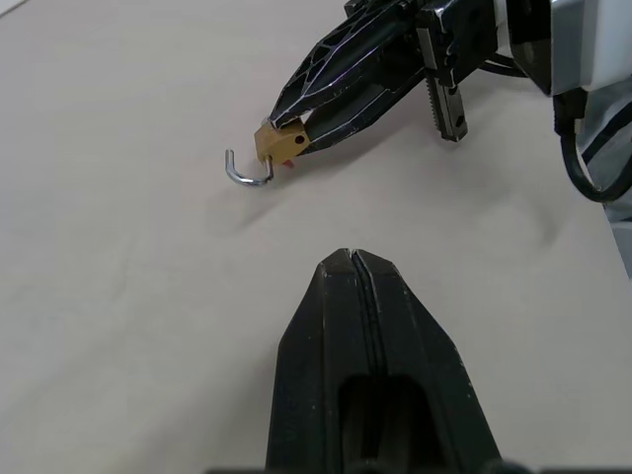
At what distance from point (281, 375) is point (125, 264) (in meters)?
0.115

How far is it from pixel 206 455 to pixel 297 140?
12.2 centimetres

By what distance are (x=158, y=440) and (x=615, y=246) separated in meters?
0.220

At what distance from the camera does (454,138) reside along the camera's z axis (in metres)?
0.187

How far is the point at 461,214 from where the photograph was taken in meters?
0.190

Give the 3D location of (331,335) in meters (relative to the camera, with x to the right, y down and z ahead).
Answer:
(0.002, 0.016, 0.064)

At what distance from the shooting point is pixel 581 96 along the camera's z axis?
149 millimetres

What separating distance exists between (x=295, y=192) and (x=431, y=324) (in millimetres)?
122

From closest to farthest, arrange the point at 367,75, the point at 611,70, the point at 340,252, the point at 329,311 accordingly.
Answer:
1. the point at 329,311
2. the point at 340,252
3. the point at 611,70
4. the point at 367,75

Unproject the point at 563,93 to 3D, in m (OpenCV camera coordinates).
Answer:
(0.095, -0.056, 0.148)

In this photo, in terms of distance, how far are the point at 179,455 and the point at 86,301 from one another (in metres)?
0.066

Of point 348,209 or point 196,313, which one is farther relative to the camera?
point 348,209

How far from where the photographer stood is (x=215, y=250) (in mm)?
159

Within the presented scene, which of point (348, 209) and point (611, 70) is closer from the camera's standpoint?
point (611, 70)

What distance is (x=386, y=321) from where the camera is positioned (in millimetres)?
67

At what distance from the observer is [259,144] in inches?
6.75

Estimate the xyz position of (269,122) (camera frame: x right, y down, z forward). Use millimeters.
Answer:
(-21, -50, 169)

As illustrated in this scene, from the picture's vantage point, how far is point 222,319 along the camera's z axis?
14.2 centimetres

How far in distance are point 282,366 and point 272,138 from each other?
0.122 meters

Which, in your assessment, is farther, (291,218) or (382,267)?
(291,218)

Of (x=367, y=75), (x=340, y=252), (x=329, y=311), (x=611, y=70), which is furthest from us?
(x=367, y=75)

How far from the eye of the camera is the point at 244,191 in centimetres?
17.8

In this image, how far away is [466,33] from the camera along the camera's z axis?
15.4 cm
